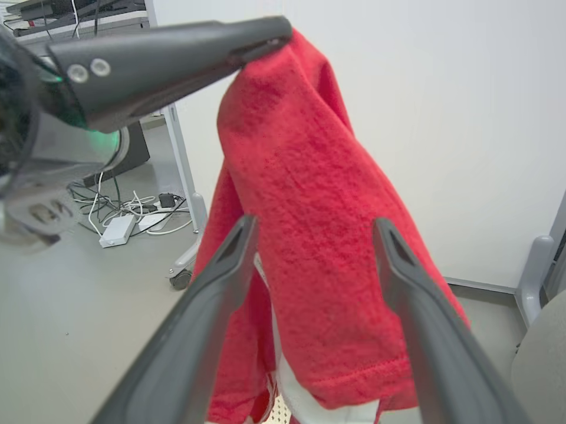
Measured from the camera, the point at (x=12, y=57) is 7cm away.
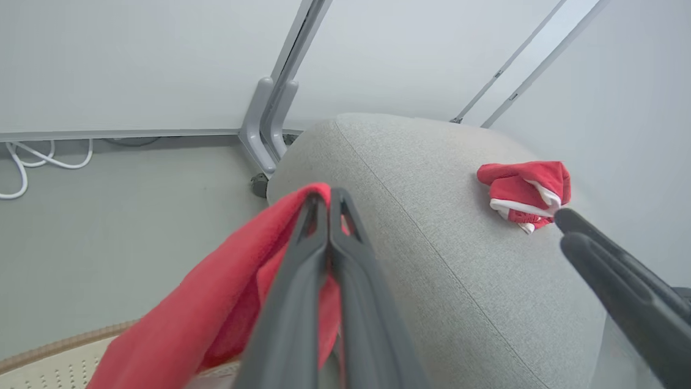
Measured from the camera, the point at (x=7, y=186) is 48cm away.
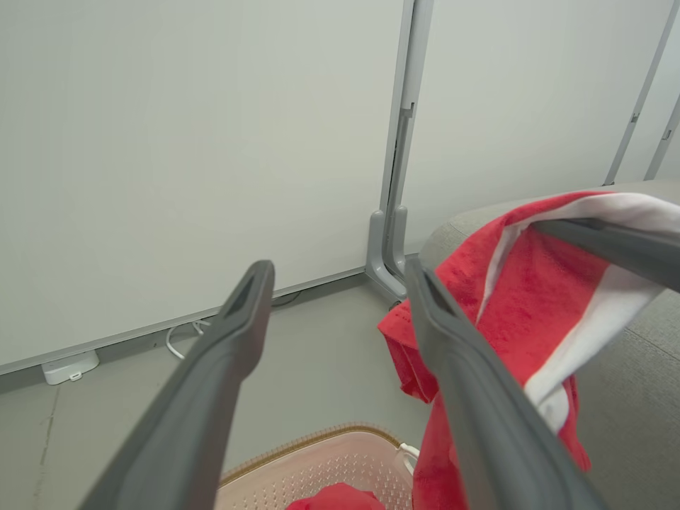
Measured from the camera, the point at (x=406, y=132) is 82cm away.
